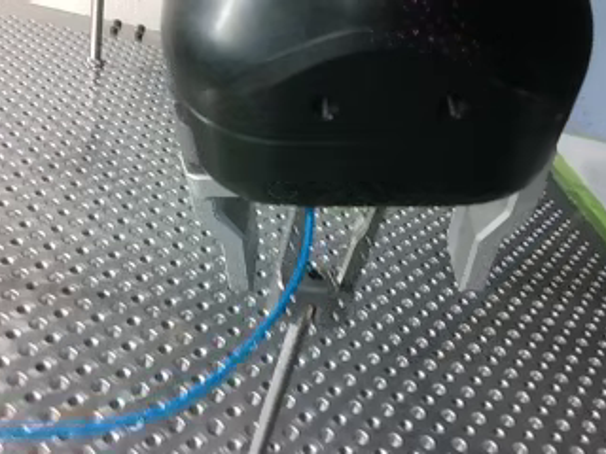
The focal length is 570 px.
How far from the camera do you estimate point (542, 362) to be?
1.345 feet

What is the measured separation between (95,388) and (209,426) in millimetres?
63

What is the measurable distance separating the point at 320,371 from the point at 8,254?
0.209 meters

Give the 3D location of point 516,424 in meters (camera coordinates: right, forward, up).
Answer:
(0.131, 0.353, -0.122)

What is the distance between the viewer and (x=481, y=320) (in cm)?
43.4

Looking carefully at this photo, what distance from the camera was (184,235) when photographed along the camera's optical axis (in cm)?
42.7

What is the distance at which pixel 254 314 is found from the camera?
1.231 ft

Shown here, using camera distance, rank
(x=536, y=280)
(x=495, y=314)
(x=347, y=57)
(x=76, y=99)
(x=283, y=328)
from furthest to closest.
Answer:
(x=76, y=99)
(x=536, y=280)
(x=495, y=314)
(x=283, y=328)
(x=347, y=57)

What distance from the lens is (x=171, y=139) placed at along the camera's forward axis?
54.7 cm

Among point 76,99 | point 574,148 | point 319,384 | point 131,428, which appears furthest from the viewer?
point 574,148

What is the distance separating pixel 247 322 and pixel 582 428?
0.737ft

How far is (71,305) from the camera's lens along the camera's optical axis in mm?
343

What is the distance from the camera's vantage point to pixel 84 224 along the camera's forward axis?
0.409 metres

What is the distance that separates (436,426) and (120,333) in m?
0.193

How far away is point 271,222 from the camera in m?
0.475

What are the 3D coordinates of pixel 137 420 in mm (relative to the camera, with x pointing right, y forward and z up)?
(-82, 285, -96)

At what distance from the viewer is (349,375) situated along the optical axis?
35.3 centimetres

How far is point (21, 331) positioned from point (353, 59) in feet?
0.996

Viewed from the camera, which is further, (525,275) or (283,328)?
(525,275)

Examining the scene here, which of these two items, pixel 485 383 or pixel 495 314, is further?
pixel 495 314

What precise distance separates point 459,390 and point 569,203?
38.9 centimetres

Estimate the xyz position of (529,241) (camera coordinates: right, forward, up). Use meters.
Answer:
(0.222, 0.563, -0.014)

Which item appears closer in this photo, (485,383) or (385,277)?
(485,383)
